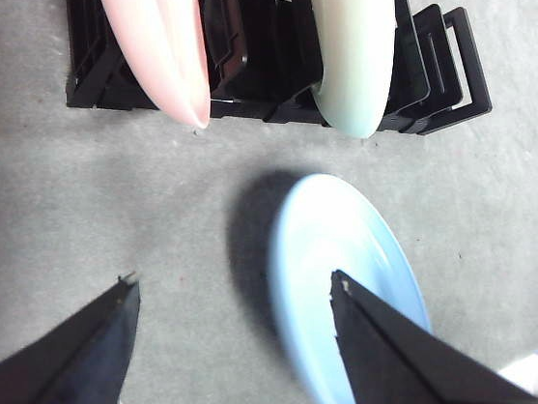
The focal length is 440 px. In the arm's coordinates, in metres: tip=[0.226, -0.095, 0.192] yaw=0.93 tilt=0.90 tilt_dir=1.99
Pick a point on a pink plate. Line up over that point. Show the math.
Pink plate: pixel (156, 26)
Where the gripper would land: (83, 327)
Error right in the picture ≈ -0.021 m (as if seen from straight overhead; perspective puts the point's pixel right of the landing spot)
Error up in the picture ≈ 0.104 m
Picture right, in the arm's axes = (cos(yaw), sin(yaw)) = (cos(0.93), sin(0.93)) = (0.598, 0.802)
Picture up, in the arm's axes = (-sin(yaw), cos(yaw)) = (-0.802, 0.598)
Move = error right × picture right + error up × picture up = -0.021 × (0.598, 0.802) + 0.104 × (-0.802, 0.598) = (-0.096, 0.045) m
New position = tip + move = (0.226, -0.095) + (-0.096, 0.045) = (0.130, -0.050) m
Length of the move = √((-0.096)² + 0.045²) = 0.106 m
Already lined up (within 0.02 m)? 0.106 ≥ 0.02, so no
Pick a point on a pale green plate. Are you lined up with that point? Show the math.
Pale green plate: pixel (350, 35)
Where the gripper would land: (83, 327)
Error right in the picture ≈ 0.093 m
Error up in the picture ≈ 0.152 m
Picture right, in the arm's axes = (cos(yaw), sin(yaw)) = (cos(0.93), sin(0.93)) = (0.598, 0.802)
Picture up, in the arm's axes = (-sin(yaw), cos(yaw)) = (-0.802, 0.598)
Move = error right × picture right + error up × picture up = 0.093 × (0.598, 0.802) + 0.152 × (-0.802, 0.598) = (-0.066, 0.165) m
New position = tip + move = (0.226, -0.095) + (-0.066, 0.165) = (0.160, 0.070) m
Length of the move = √((-0.066)² + 0.165²) = 0.178 m
Lined up (within 0.02 m)? 0.178 ≥ 0.02, so no
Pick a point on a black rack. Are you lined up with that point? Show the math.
Black rack: pixel (258, 64)
Where the gripper would land: (83, 327)
Error right in the picture ≈ 0.105 m
Error up in the picture ≈ 0.207 m
Picture right, in the arm's axes = (cos(yaw), sin(yaw)) = (cos(0.93), sin(0.93)) = (0.598, 0.802)
Picture up, in the arm's axes = (-sin(yaw), cos(yaw)) = (-0.802, 0.598)
Move = error right × picture right + error up × picture up = 0.105 × (0.598, 0.802) + 0.207 × (-0.802, 0.598) = (-0.103, 0.208) m
New position = tip + move = (0.226, -0.095) + (-0.103, 0.208) = (0.123, 0.113) m
Length of the move = √((-0.103)² + 0.208²) = 0.232 m
Lined up (within 0.02 m)? 0.232 ≥ 0.02, so no
